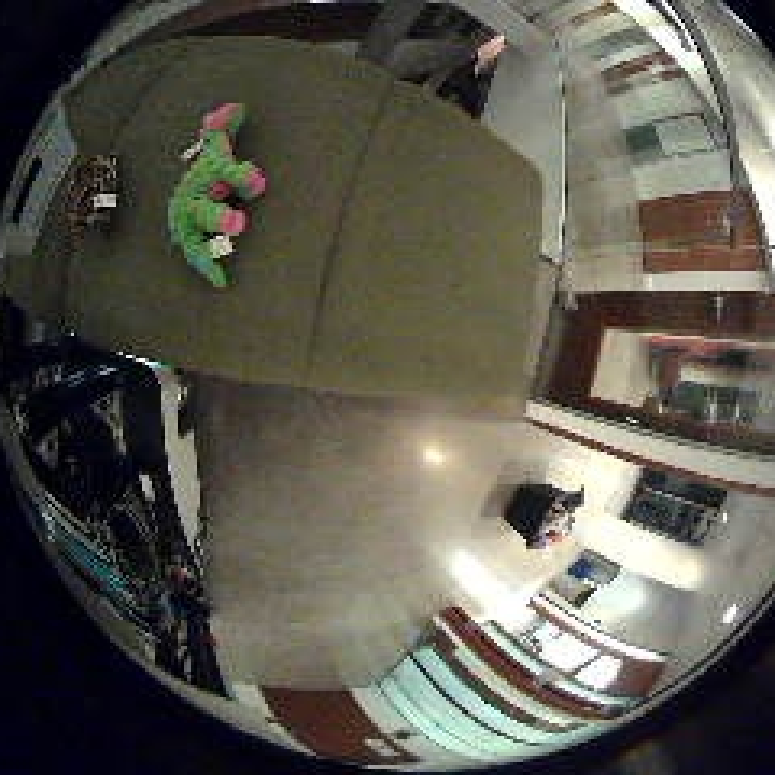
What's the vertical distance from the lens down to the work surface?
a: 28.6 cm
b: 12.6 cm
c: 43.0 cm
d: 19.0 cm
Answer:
c
